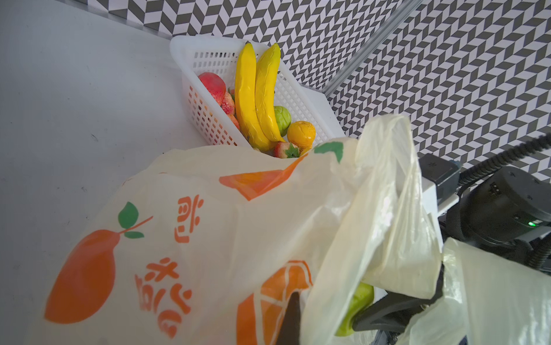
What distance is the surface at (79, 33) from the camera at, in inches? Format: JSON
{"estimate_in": 13.7}
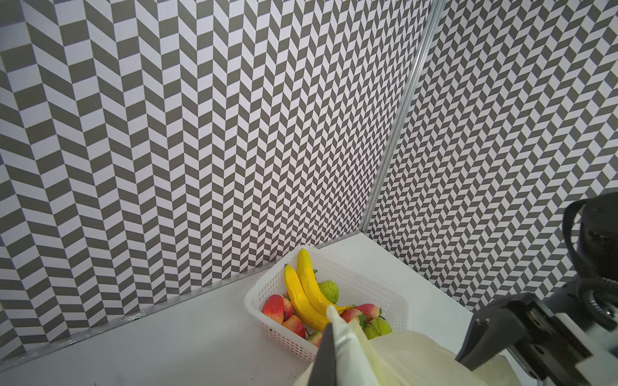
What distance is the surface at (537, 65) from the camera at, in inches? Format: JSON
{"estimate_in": 23.5}
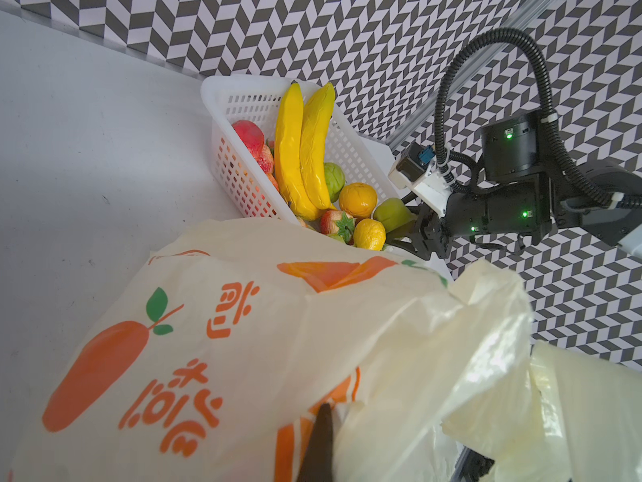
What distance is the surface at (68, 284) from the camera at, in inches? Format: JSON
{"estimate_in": 9.5}
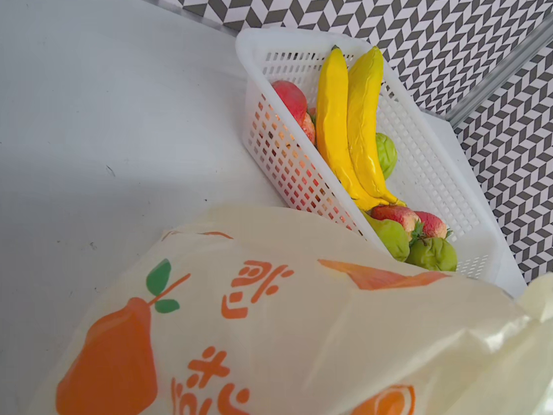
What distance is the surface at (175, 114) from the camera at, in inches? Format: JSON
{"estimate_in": 16.5}
